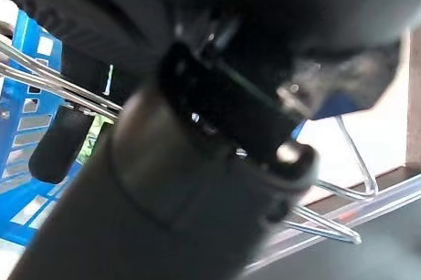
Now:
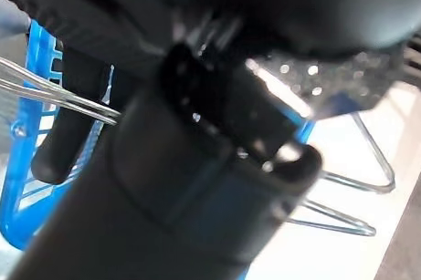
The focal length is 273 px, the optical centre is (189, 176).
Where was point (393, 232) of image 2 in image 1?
[407, 99]
